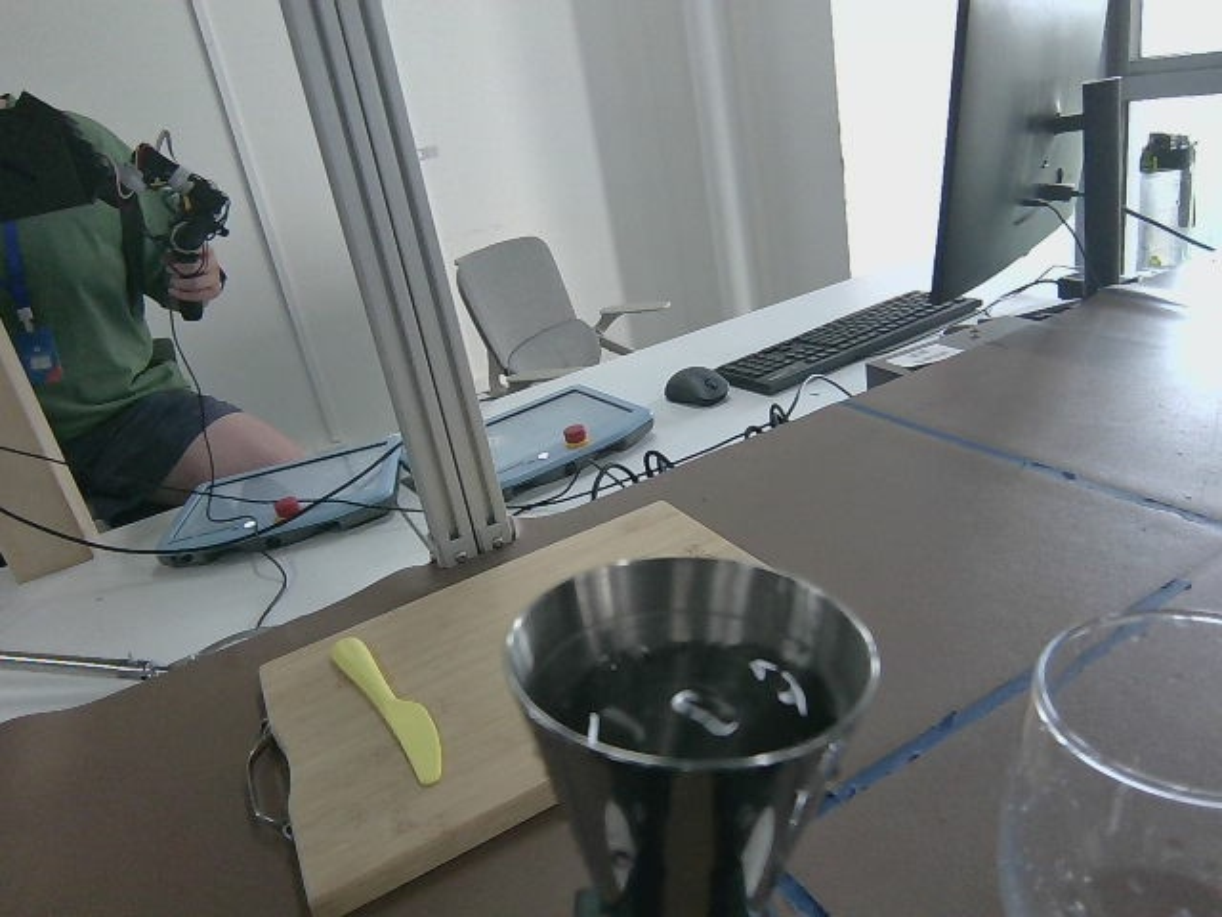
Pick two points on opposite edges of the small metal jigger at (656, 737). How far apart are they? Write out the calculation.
Physical span ~ 6.3 cm
Opposite edges: (535, 737), (844, 737)
Apparent span = 844 - 535 = 309 px
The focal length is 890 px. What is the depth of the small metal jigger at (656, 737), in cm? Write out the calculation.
Depth = focal length * physical span / apparent span = 890 * 6.3 / 309 = 18.1 cm
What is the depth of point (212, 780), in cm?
53.8
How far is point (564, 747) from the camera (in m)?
0.179
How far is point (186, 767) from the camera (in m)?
0.555
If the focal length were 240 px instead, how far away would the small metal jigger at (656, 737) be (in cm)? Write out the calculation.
Depth = focal length * physical span / apparent span = 240 * 6.3 / 309 = 4.9 cm
